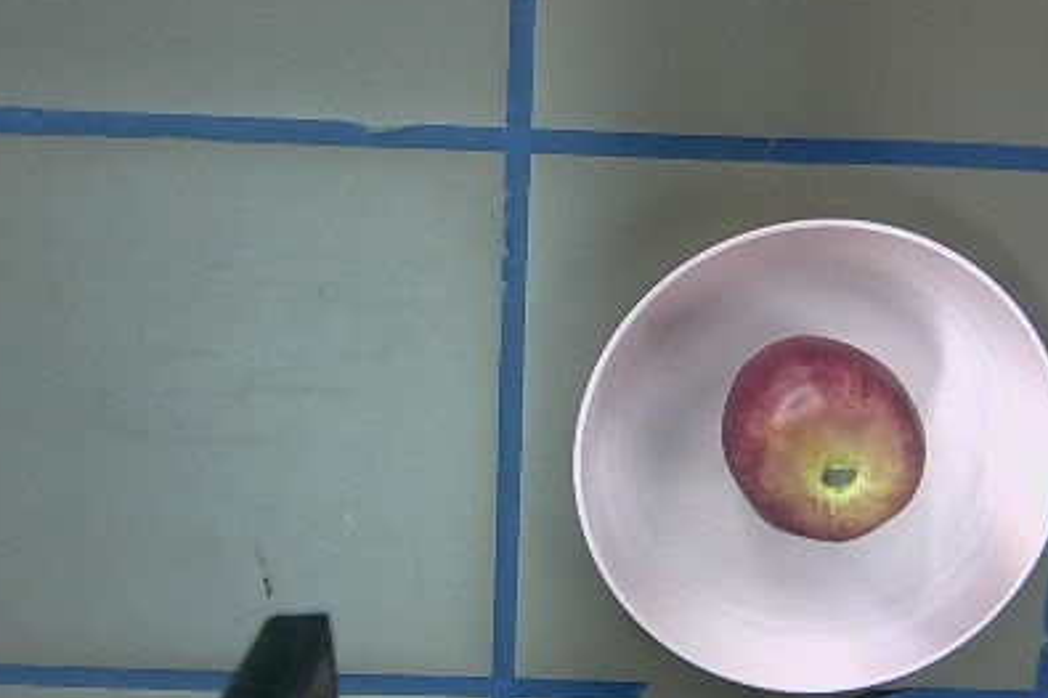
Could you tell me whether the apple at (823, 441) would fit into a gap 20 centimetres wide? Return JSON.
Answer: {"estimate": true}
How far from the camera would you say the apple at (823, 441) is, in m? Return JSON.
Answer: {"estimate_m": 0.437}
